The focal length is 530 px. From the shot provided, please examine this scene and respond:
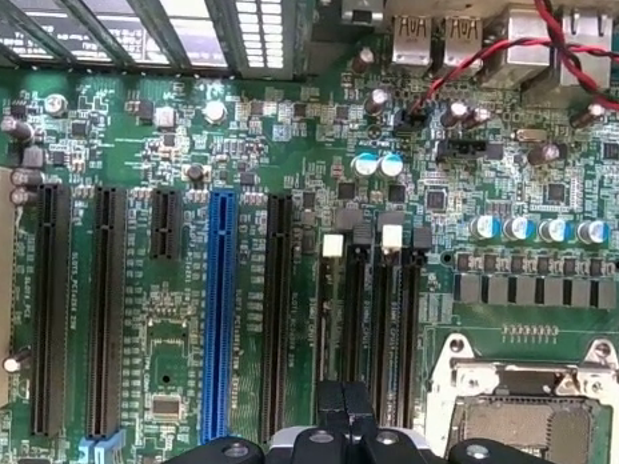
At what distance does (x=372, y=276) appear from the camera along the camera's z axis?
0.640 ft

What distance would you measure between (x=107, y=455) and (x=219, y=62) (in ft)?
0.470

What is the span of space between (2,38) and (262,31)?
8.8 cm

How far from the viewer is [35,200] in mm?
186

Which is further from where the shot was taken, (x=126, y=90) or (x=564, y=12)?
(x=126, y=90)

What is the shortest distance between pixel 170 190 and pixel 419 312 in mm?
102

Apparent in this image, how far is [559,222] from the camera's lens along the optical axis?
19.2cm

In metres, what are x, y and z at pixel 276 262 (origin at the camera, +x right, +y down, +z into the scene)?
(-0.012, 0.011, 0.186)

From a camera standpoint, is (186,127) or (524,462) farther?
(186,127)

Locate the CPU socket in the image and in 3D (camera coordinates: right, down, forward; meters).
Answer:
[527,410], at (0.082, 0.067, 0.195)

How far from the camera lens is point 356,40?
0.653 feet

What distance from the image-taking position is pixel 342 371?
7.58 inches

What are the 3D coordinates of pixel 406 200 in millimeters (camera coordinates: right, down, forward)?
(36, -12, 198)

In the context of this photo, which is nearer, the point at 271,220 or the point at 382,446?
the point at 382,446

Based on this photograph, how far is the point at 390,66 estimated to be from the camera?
188 millimetres

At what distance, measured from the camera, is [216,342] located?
18.4 cm

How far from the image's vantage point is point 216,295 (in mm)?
184

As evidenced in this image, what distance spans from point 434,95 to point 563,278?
8.4 centimetres
